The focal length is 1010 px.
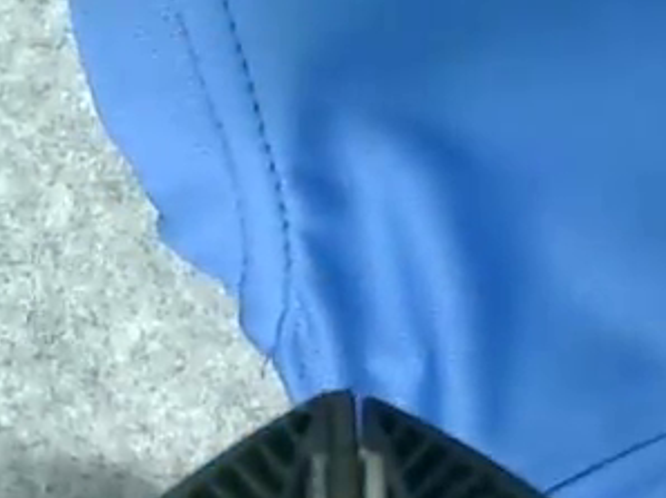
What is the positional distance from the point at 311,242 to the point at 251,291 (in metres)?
0.019

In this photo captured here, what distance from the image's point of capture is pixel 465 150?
0.167 m

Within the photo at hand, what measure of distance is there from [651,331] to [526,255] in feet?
0.089

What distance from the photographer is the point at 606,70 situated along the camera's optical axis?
0.163 metres

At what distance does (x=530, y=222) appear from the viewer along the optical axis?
0.170 meters

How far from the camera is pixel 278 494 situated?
11.2 centimetres

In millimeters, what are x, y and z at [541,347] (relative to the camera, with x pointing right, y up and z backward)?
(37, -18, -177)

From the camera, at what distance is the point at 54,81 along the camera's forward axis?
0.185m

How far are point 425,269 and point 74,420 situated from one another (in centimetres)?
8.4

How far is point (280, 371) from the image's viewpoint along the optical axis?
0.636 ft

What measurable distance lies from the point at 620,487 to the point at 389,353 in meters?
0.051

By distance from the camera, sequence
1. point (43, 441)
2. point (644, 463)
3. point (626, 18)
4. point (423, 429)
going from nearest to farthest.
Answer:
point (423, 429) < point (626, 18) < point (644, 463) < point (43, 441)

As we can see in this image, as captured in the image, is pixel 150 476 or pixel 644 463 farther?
pixel 150 476

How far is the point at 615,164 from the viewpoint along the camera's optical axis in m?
0.167

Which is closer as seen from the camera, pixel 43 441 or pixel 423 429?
pixel 423 429

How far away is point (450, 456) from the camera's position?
4.52 inches

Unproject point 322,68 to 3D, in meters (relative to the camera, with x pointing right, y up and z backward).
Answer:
(-0.002, 0.030, -0.169)

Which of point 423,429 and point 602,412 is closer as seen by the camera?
point 423,429

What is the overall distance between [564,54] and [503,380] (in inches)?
2.28

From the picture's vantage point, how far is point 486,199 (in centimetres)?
16.9

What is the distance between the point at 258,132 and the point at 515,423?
2.72 inches

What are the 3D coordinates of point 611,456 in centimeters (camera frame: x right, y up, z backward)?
(5.1, -3.8, -18.3)

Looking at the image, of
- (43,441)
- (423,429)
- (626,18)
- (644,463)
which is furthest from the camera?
(43,441)
